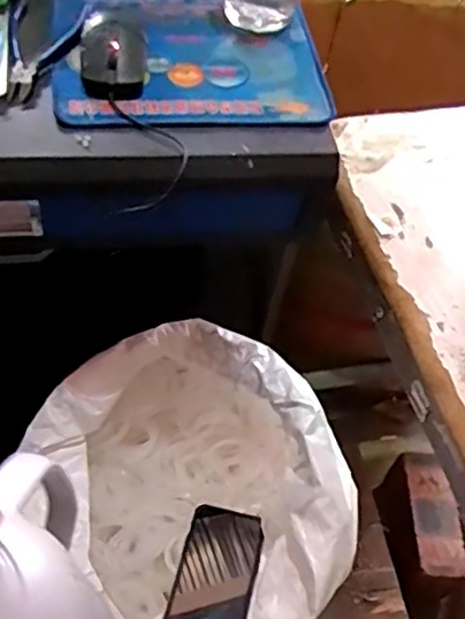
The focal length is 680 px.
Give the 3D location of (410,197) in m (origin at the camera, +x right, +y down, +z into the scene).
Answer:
(0.178, -0.108, 0.724)

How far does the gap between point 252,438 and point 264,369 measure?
112 mm

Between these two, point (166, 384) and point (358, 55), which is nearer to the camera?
point (166, 384)

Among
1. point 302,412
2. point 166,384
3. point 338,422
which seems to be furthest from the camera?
point 338,422

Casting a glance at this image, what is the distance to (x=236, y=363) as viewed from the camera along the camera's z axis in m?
0.766

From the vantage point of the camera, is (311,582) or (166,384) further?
(166,384)

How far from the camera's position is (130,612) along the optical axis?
665 mm

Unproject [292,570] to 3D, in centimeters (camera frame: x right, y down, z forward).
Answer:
(6.6, 27.9, 69.3)

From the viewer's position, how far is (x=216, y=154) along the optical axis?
0.615 meters

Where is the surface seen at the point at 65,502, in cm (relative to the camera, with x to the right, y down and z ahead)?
(-13.1, 15.1, 50.5)

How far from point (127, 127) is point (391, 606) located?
0.801 metres

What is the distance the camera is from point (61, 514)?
0.507 meters

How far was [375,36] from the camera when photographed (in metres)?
1.357

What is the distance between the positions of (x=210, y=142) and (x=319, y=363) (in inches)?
30.12

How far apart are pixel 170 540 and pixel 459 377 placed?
363 millimetres

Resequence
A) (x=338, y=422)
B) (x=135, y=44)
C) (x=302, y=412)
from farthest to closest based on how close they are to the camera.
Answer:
(x=338, y=422) > (x=302, y=412) > (x=135, y=44)

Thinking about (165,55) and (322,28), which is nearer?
(165,55)

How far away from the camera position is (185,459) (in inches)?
32.52

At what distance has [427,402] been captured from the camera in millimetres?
594

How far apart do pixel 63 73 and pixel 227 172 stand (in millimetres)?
180

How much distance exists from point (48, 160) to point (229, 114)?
169 millimetres

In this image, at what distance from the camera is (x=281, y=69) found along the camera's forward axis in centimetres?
70.0

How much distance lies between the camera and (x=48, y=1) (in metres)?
0.702
